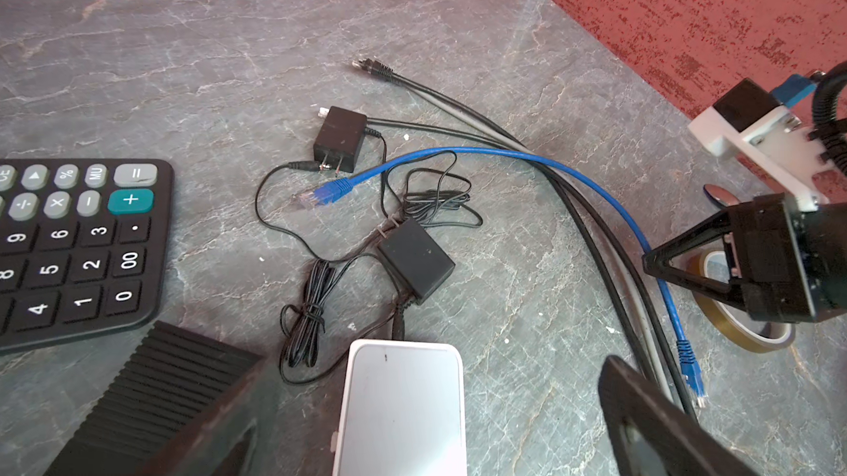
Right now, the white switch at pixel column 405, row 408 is one hundred eleven millimetres from the gripper tips.
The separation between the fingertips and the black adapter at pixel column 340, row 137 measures two hundred twenty-seven millimetres.
